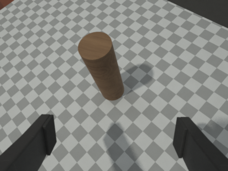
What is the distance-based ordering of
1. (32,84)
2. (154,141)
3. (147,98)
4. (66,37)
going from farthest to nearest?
(66,37), (32,84), (147,98), (154,141)

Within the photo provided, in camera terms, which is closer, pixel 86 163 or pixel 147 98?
pixel 86 163

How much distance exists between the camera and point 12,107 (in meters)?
0.23

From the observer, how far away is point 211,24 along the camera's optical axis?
23.6cm

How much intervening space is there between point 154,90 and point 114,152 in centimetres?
8.2

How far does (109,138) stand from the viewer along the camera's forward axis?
0.19 meters

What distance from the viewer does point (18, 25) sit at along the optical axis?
0.30 m

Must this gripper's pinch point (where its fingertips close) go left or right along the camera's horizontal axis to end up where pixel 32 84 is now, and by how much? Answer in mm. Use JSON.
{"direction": "left", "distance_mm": 111}

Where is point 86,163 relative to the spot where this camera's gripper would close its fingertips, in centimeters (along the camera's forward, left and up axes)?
(5.8, 2.9, -4.9)

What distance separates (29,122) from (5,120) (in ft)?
0.11

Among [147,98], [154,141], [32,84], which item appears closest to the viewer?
[154,141]

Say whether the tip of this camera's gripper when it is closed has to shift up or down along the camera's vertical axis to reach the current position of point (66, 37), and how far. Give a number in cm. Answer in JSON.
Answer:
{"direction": "up", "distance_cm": 10.4}

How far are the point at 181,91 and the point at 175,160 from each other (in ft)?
0.25

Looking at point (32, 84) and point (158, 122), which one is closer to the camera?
point (158, 122)

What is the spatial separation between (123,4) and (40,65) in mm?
158

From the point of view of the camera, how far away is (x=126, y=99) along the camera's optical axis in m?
0.21

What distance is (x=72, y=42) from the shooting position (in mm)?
263

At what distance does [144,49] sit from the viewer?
235mm

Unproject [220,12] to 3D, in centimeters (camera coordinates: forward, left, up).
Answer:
(24.3, -14.6, 9.9)

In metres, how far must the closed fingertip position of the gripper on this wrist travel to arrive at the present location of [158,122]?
0.08

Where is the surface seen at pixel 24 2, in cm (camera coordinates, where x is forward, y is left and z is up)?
(32.6, 16.4, 15.1)

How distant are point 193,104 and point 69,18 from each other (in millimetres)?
224

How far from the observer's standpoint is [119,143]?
187 millimetres

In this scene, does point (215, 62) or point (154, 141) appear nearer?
point (154, 141)

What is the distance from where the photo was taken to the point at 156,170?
0.17m

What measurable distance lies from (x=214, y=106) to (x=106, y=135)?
0.389 ft

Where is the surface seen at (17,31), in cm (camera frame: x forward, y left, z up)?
(29.4, 15.9, 8.9)
